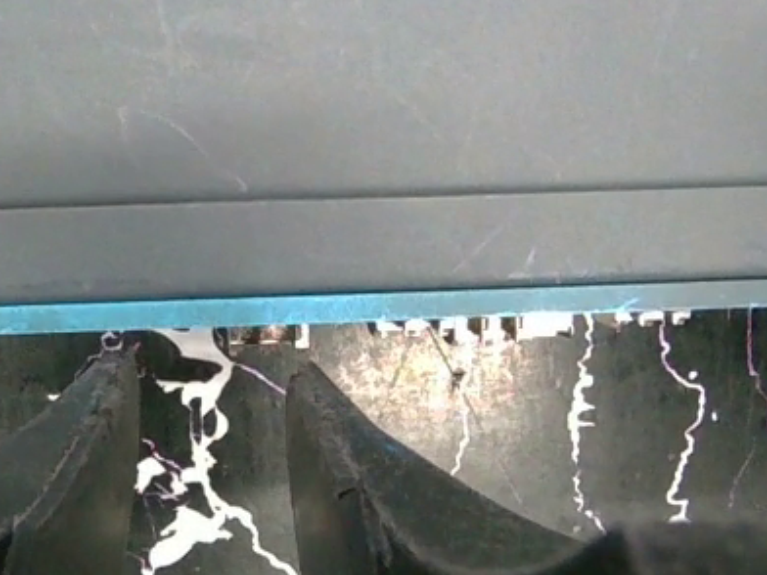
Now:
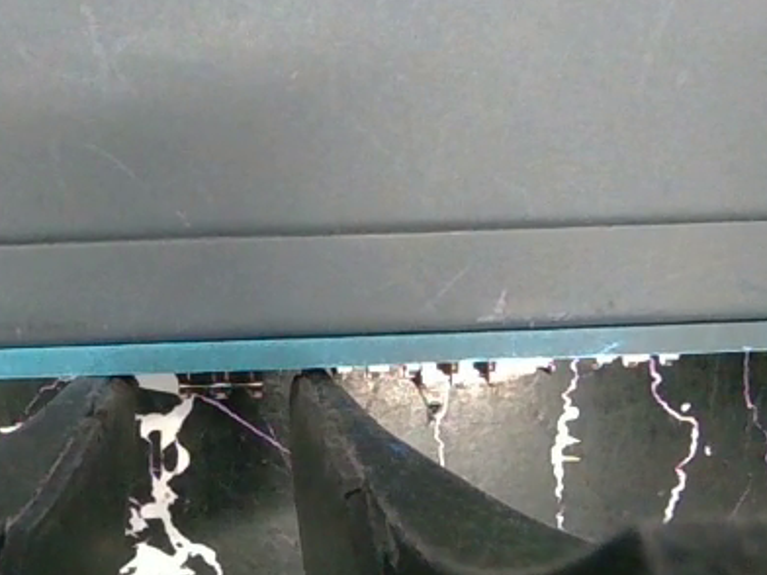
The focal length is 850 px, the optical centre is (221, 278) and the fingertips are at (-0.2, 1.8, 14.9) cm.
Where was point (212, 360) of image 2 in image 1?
[267, 314]
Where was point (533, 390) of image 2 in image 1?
[550, 358]
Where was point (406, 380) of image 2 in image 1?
[433, 344]
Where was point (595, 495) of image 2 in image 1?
[609, 460]
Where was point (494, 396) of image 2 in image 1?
[513, 363]
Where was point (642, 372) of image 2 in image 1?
[652, 339]
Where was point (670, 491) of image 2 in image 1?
[679, 455]
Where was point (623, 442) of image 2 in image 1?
[634, 409]
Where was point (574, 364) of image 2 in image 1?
[591, 328]
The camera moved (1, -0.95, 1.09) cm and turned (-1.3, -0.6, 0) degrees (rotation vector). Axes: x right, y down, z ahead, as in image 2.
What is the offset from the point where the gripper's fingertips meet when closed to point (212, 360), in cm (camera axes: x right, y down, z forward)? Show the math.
In image 1: (267, 314)
Lens distortion: small
Without the rotation = (267, 314) rotated by (1.3, 0.6, 0) degrees = (276, 295)
Disparity in y = 295 - 360 = -65 px
Pixels from centre = 295 - 278 = 17 px
Depth = (focal length · move down - pixels from centre · move ahead) / disparity = (850 · (-0.95) - 17 · 1.09) / (-65) = (-807.5 - 18.53) / (-65) = -826.03 / (-65) = 12.7 cm
Right of the camera = (x - centre x) · depth / focal length = (212 - 221) · 12.7 / 850 = -0.1 cm
Down from the camera = (y - centre y) · depth / focal length = (360 - 278) · 12.7 / 850 = 1.2 cm
Offset = (right, down, depth) - fingertips = (-0.1, 1.2, 12.7) - (-0.2, 1.8, 14.9) = (0.1, -0.6, -2.2) cm
If I closed now, would that point be between the fingertips? no
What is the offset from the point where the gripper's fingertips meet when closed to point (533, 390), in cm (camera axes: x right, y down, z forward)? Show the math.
In image 1: (550, 358)
Lens distortion: small
Without the rotation = (550, 358) rotated by (1.3, 0.6, 0) degrees = (560, 339)
Disparity in y = 339 - 390 = -51 px
Pixels from centre = 339 - 278 = 61 px
Depth = (focal length · move down - pixels from centre · move ahead) / disparity = (850 · (-0.95) - 61 · 1.09) / (-51) = (-807.5 - 66.49) / (-51) = -873.99 / (-51) = 17.1 cm
Right of the camera = (x - centre x) · depth / focal length = (533 - 221) · 17.1 / 850 = 6.3 cm
Down from the camera = (y - centre y) · depth / focal length = (390 - 278) · 17.1 / 850 = 2.3 cm
Offset = (right, down, depth) - fingertips = (6.3, 2.3, 17.1) - (-0.2, 1.8, 14.9) = (6.5, 0.5, 2.2) cm
If I closed now, would that point be between the fingertips? no
